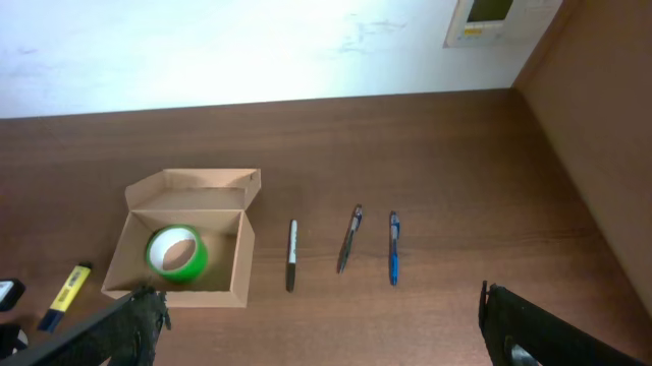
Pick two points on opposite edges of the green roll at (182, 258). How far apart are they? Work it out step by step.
Physical size ~ 10.4 cm
Edges: (157, 233), (199, 275)
Size in the image = sqrt((199 - 157)**2 + (275 - 233)**2) = 59 px
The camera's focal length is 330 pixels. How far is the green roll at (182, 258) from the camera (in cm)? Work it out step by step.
Depth = focal length * physical size / size in the image = 330 * 10.4 / 59 = 58.2 cm
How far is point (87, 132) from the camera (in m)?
0.772
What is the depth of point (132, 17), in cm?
62.1
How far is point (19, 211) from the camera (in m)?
0.657
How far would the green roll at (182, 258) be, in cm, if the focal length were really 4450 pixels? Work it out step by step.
Depth = focal length * physical size / size in the image = 4450 * 10.4 / 59 = 784.4 cm
